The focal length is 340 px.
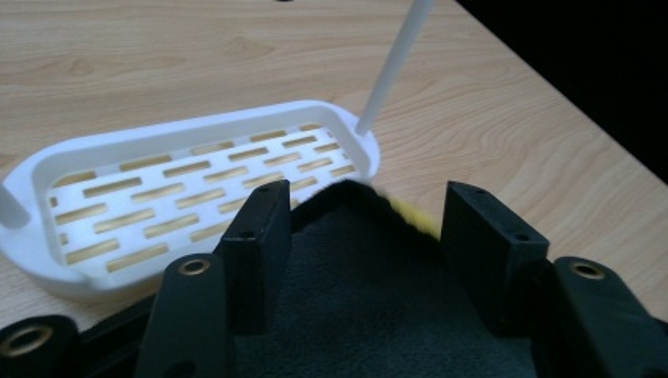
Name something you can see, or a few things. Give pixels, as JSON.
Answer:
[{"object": "tall hoop handle", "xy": [394, 68]}]

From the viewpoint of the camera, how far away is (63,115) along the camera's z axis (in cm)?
17.5

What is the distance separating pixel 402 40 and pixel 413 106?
12.6cm

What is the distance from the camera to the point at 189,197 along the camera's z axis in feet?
0.510

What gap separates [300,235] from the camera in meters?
0.168

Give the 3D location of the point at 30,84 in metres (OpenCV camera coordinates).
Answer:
(-0.160, -0.055, 0.179)

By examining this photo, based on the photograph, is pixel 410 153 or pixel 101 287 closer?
pixel 101 287

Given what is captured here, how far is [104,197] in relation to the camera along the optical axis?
143 mm

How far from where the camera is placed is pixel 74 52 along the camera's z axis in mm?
200

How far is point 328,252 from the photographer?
17.0 cm

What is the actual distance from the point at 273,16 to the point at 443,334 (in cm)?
26.9

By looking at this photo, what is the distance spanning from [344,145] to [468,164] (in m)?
0.105

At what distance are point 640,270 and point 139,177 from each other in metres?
0.323

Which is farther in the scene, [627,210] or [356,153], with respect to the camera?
[627,210]

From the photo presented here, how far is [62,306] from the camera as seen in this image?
12.8 cm

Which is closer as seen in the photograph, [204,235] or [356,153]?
[204,235]

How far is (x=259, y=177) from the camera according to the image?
173 mm

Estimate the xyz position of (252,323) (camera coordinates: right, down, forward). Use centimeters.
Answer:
(-1.8, 3.0, 7.5)
